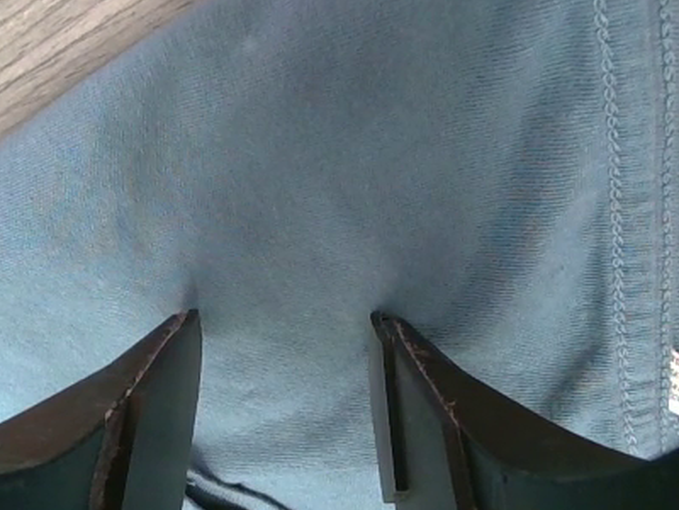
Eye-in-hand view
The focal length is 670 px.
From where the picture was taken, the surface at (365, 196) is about 0.141 metres away.
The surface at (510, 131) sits 0.128 metres from the camera.
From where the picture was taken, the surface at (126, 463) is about 0.085 metres away.
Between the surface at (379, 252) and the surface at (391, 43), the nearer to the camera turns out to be the surface at (391, 43).
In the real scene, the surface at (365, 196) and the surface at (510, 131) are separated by 0.032 metres, point to point.
